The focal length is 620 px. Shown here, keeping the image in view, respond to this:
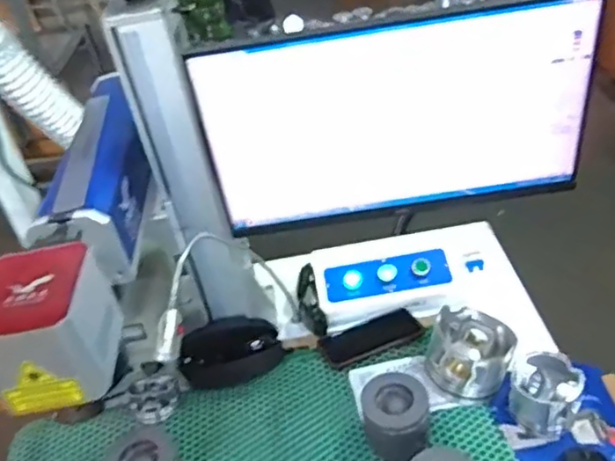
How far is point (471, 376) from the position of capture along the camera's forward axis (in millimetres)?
856

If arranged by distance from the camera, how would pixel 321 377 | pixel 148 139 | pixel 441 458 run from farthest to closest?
pixel 321 377
pixel 148 139
pixel 441 458

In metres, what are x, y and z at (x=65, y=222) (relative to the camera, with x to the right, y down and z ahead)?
(-0.272, -0.009, 0.693)

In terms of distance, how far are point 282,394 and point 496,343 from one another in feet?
1.06

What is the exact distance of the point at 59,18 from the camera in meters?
2.63

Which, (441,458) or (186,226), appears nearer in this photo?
(441,458)

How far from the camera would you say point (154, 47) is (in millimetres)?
743

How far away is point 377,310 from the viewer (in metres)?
1.06

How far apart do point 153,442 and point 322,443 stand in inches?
9.03

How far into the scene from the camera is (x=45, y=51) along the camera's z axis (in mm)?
2530

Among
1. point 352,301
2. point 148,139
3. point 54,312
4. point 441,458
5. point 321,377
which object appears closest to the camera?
point 54,312

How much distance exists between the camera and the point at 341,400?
0.91m

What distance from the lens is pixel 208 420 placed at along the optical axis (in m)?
0.91

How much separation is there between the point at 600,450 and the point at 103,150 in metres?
0.78

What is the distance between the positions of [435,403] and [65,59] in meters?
2.15

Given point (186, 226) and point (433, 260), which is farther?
point (433, 260)

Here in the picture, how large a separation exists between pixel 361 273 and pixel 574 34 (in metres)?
0.52

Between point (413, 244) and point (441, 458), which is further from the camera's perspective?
point (413, 244)

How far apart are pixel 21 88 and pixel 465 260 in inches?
31.85

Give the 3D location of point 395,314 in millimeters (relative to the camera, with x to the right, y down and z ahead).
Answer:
(151, 144, 1054)

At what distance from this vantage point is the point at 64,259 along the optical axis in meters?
0.60

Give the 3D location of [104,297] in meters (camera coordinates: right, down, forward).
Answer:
(-0.201, 0.067, 0.612)

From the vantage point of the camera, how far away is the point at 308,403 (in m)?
0.91
